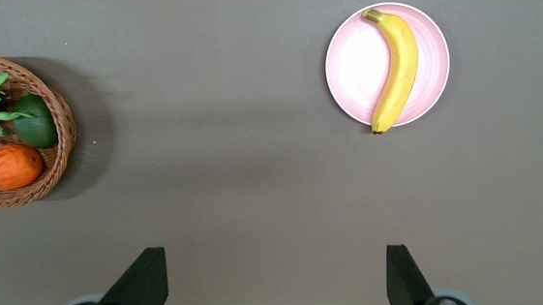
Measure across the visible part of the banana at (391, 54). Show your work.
Real size ≈ 16.0 cm
Opposite edges: (388, 14), (397, 118)
Size in pixels = √((397 - 388)² + (118 - 14)²) = 104 px
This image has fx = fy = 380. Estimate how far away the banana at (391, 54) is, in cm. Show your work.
Depth = focal length · real size / size in pixels = 380 · 16.0 / 104 = 58.5 cm
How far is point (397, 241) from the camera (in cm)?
66.9
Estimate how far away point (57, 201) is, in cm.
66.9
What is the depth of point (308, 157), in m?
0.65
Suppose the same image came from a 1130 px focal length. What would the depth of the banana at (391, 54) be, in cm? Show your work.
Depth = focal length · real size / size in pixels = 1130 · 16.0 / 104 = 173.8 cm
